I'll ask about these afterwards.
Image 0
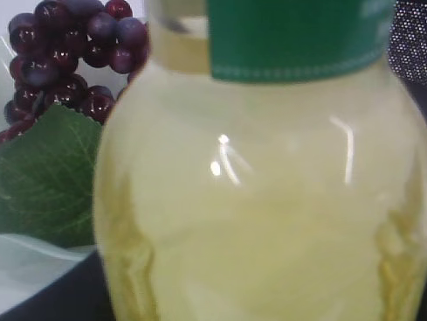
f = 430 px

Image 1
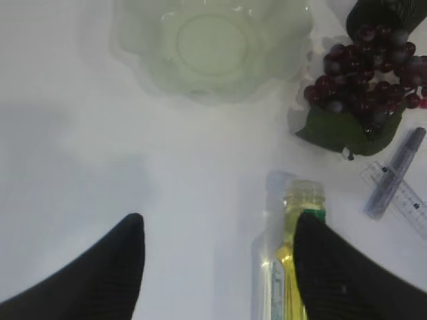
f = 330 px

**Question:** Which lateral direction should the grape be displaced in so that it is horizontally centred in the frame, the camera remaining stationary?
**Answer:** left

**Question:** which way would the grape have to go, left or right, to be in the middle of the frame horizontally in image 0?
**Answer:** right

